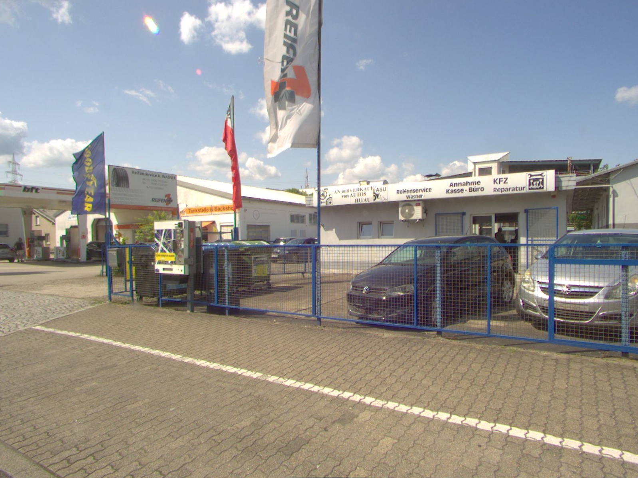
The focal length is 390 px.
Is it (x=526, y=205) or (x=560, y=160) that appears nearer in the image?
(x=526, y=205)

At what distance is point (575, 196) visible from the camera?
43.5 feet

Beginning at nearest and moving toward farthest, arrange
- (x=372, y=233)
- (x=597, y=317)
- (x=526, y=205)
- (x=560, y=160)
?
(x=597, y=317) < (x=526, y=205) < (x=372, y=233) < (x=560, y=160)

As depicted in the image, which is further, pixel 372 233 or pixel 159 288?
pixel 372 233

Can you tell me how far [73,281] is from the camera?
578 inches

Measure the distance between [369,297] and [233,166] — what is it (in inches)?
336

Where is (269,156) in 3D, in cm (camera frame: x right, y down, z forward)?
(-82, -133, 661)

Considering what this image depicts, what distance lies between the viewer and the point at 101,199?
17501 millimetres

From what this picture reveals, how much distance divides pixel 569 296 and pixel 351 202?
11.2 meters

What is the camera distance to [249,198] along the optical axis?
3062 cm

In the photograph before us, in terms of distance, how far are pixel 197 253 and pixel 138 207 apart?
11.1 feet

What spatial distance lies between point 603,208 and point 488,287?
4031 cm

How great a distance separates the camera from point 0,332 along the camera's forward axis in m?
6.68

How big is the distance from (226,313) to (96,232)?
4089 centimetres

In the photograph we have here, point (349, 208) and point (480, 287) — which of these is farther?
point (349, 208)

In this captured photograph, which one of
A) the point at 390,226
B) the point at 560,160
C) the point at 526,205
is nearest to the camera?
the point at 526,205

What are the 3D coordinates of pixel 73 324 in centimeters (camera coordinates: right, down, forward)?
(-435, 147, 709)

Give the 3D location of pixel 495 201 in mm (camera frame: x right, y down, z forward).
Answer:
(6127, -1263, 13435)

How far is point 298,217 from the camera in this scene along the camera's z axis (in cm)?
3687

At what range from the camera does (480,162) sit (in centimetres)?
7327

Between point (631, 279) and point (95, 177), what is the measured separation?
18.8 metres

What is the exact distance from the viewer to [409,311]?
594cm

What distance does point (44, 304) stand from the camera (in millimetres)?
9289
